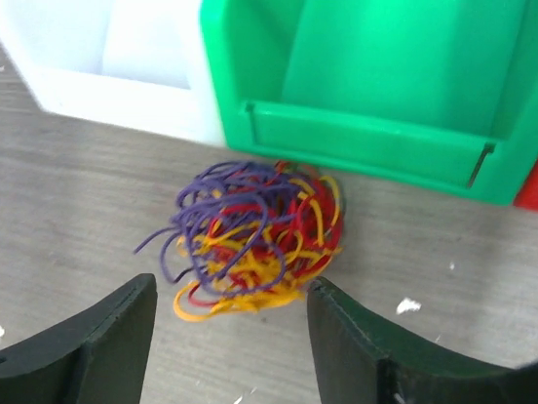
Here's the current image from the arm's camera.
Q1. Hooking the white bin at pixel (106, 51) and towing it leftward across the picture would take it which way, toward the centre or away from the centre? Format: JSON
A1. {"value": "away from the centre"}

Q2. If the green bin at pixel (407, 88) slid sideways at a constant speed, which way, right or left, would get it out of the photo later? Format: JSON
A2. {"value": "left"}

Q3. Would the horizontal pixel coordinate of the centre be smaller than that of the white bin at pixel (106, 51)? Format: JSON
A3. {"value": "no"}

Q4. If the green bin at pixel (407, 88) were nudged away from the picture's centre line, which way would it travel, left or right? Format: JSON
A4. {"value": "right"}

